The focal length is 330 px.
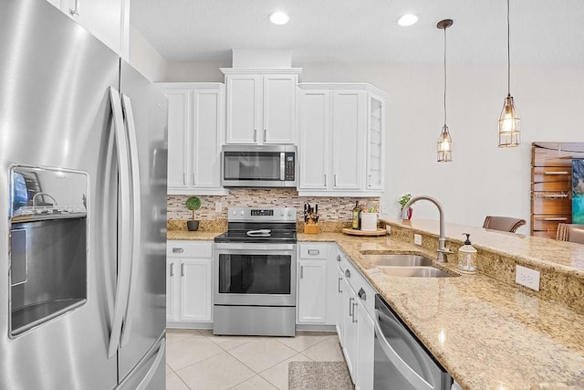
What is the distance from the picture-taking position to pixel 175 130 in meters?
3.28

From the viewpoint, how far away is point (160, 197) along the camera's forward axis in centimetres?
138

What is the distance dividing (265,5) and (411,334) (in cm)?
253

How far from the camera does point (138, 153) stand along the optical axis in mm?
1162

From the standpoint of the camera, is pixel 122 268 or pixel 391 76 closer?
pixel 122 268

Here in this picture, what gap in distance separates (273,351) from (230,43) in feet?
9.41

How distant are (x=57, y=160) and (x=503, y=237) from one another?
7.47ft

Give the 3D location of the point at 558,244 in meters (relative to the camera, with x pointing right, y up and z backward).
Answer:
(1.48, -0.27, -1.81)

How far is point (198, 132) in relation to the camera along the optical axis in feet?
10.7

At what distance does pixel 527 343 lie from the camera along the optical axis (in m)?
0.86

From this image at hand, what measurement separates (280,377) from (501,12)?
10.8 ft

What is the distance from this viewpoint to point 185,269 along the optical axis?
297 centimetres

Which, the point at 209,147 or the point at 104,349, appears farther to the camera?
the point at 209,147

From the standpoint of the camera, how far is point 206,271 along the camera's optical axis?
296 centimetres

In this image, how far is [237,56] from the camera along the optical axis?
336cm

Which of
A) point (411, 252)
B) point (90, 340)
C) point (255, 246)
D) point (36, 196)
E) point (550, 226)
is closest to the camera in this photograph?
point (36, 196)

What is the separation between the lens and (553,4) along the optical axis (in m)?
2.54

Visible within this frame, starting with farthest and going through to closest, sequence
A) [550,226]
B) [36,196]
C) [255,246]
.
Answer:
[550,226], [255,246], [36,196]

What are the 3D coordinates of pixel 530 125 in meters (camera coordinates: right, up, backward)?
(2.74, 0.80, -3.75)

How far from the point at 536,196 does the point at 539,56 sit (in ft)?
4.99

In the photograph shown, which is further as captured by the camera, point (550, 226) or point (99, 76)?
point (550, 226)

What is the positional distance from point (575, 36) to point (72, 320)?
4.28 meters

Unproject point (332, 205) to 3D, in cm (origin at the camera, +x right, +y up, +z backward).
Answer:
(45, -12, -360)
